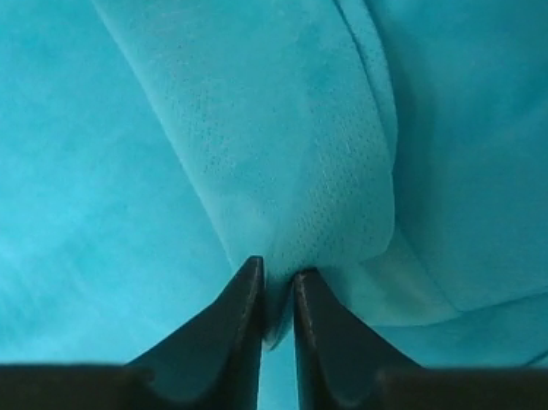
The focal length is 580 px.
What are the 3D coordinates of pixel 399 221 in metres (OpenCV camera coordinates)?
(0.034, 0.004, 0.155)

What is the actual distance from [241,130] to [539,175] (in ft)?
0.254

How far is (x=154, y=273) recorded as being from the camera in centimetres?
21.2

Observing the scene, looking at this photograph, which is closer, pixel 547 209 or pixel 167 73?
pixel 547 209

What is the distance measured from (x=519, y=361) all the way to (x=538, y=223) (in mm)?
41

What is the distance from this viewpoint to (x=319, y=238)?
143 mm

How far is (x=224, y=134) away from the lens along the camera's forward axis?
162 millimetres

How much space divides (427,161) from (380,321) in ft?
0.161

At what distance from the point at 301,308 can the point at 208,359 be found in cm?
3.6

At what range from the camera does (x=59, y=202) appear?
8.90 inches

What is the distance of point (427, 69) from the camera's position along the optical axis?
0.138m

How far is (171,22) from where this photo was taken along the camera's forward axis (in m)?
0.160

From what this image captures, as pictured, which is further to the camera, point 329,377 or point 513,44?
point 513,44

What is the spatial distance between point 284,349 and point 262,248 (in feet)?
0.164

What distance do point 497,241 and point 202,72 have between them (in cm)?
9.1

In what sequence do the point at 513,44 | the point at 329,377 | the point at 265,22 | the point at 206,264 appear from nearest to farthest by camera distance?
the point at 329,377, the point at 513,44, the point at 265,22, the point at 206,264

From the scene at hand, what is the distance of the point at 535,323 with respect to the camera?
0.147 meters

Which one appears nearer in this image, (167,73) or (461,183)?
(461,183)

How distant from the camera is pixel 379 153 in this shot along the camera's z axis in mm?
144

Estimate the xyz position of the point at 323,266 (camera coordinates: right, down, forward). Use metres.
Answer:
(0.013, 0.016, 0.146)

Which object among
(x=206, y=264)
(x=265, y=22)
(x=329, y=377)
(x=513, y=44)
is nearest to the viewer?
(x=329, y=377)

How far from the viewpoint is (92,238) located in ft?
0.732

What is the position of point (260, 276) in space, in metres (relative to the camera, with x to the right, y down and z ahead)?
(-0.003, 0.017, 0.138)
